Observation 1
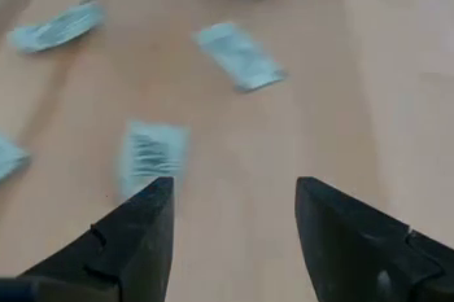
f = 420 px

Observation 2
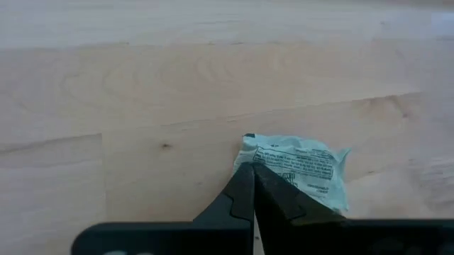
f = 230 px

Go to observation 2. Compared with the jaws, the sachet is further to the right in the image.
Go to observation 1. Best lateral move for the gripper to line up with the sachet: left.
